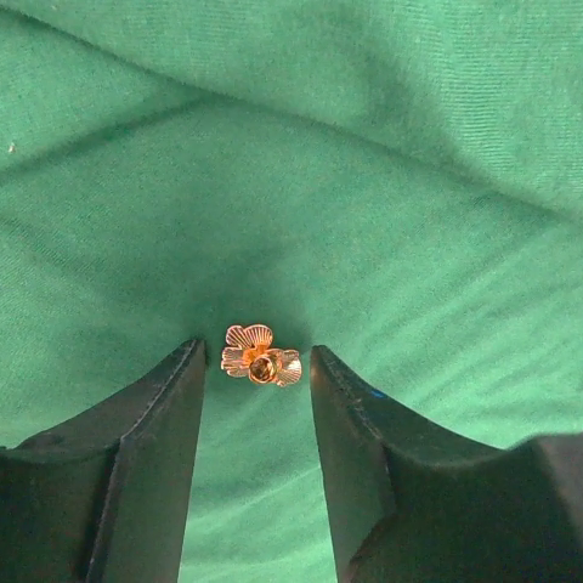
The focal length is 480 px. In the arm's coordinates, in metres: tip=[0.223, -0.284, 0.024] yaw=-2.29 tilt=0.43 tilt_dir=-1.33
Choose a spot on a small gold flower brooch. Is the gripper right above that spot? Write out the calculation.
Small gold flower brooch: at (260, 357)
Where the gripper would land: (255, 353)
Error right in the picture ≈ 0.001 m
Error up in the picture ≈ -0.002 m
Picture right, in the arm's axes = (cos(yaw), sin(yaw)) = (cos(-2.29), sin(-2.29)) = (-0.659, -0.752)
Picture up, in the arm's axes = (-sin(yaw), cos(yaw)) = (0.752, -0.659)
Move = error right × picture right + error up × picture up = 0.001 × (-0.659, -0.752) + (-0.002) × (0.752, -0.659) = (-0.002, 0.001) m
Goal = tip + move = (0.223, -0.284) + (-0.002, 0.001) = (0.221, -0.283) m
Distance to move = √((-0.002)² + 0.001²) = 0.002 m
Lined up (within 0.02 m)? 0.002 < 0.02, so yes
